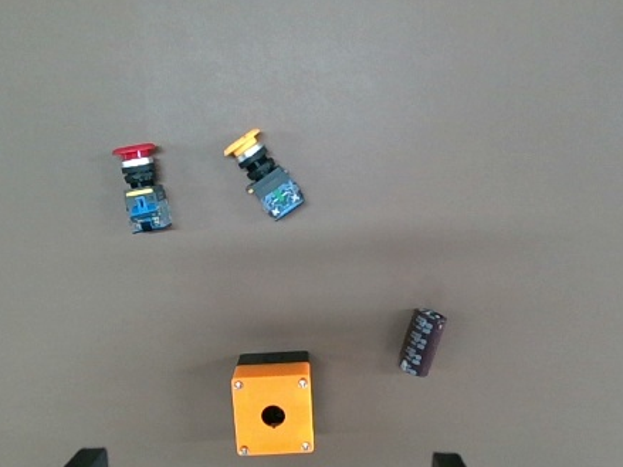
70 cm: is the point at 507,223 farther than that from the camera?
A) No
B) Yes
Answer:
A
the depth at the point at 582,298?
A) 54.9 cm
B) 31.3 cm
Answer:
A
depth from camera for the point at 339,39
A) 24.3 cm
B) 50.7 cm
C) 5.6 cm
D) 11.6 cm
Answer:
B
